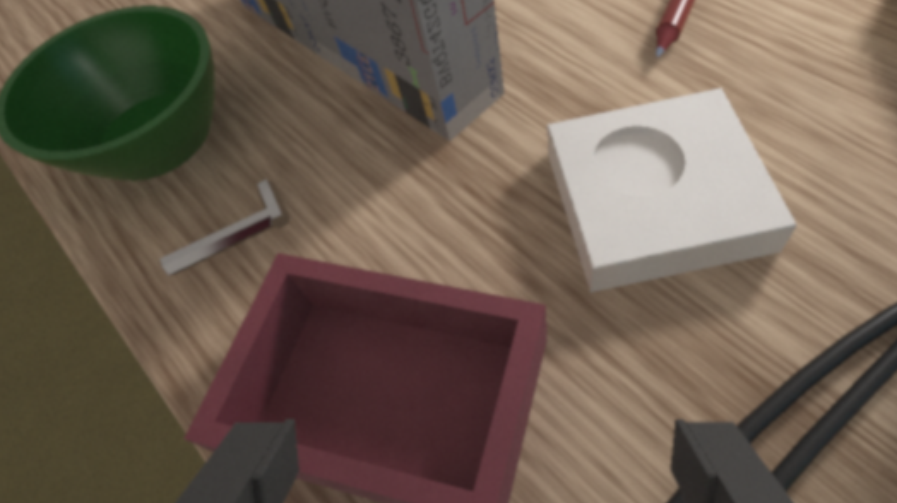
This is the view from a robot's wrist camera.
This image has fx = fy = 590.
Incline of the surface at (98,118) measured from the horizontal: 57 degrees
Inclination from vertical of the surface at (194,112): 22 degrees
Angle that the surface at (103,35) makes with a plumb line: 19 degrees
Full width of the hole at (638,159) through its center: 3 cm
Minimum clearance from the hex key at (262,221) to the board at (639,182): 11 cm
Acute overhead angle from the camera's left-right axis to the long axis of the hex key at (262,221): 26 degrees
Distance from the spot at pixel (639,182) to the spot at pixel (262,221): 15 cm
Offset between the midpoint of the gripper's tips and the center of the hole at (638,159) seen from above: 12 cm
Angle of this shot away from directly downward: 33 degrees
